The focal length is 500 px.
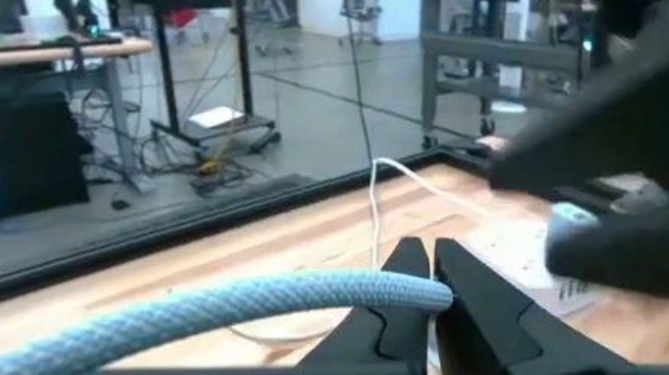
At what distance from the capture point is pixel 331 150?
3060mm

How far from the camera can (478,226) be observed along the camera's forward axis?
589 millimetres

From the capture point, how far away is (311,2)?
5082 mm

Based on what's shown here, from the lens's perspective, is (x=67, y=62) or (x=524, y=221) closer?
(x=524, y=221)

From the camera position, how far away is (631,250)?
0.103m

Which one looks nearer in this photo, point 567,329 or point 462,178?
point 567,329

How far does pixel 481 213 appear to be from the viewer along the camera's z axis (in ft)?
2.032

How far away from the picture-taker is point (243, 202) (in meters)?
0.624

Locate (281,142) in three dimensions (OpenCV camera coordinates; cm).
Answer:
(-32.5, -28.7, 323.4)

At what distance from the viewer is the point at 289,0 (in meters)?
5.036

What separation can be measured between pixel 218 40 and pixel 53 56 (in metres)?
1.842

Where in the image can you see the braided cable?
(404,290)

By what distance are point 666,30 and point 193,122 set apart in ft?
10.434

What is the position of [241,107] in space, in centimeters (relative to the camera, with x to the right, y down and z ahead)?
(-60.5, -53.5, 338.9)

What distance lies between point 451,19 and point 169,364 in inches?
115.85

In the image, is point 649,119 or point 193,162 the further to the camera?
point 193,162

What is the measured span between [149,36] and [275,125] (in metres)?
0.887

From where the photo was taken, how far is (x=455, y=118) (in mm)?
3333
